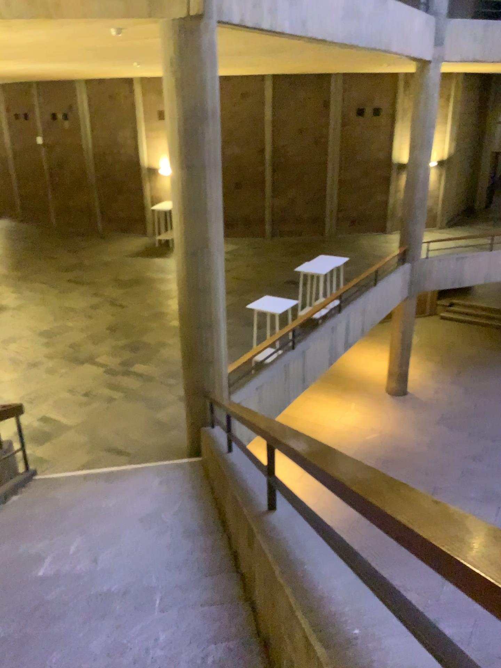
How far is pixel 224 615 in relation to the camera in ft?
7.82

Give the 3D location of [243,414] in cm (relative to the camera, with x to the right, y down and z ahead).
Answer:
(-3, 41, 263)

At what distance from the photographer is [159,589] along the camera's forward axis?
286 centimetres

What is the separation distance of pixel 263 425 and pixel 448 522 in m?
1.18

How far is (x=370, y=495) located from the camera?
3.60 ft

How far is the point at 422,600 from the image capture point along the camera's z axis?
1.04 m

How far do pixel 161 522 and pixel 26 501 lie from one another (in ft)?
5.22

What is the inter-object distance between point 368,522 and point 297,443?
1.74 ft

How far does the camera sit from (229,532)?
313 centimetres

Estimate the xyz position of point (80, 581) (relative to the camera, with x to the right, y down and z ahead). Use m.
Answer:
(-0.91, 1.38, 3.02)

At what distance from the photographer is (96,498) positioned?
15.7ft

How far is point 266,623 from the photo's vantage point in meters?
1.99

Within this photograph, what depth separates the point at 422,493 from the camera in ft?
3.47

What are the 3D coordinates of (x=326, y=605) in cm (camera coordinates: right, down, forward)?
(21, 77, 155)

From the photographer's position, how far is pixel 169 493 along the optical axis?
4715mm
